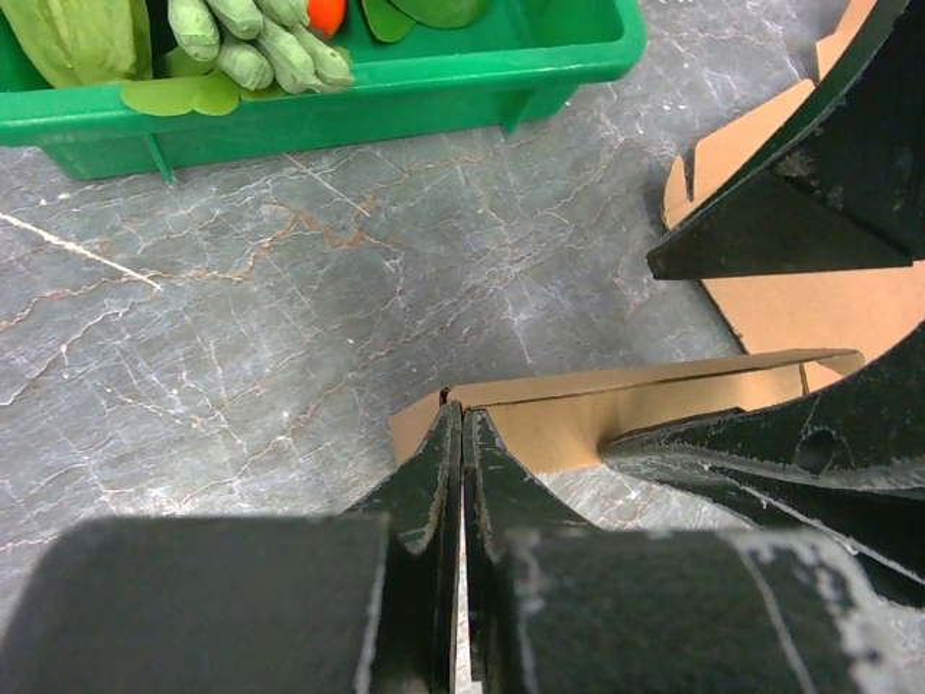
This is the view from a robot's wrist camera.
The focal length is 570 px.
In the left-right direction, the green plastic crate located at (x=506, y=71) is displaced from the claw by 1.6 centimetres right.
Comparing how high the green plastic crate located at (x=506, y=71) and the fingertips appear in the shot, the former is higher.
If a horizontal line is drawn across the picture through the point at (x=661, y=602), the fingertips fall above it.
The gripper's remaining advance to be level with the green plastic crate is 13.4 centimetres.
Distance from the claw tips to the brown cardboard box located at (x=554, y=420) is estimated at 2.7 centimetres.
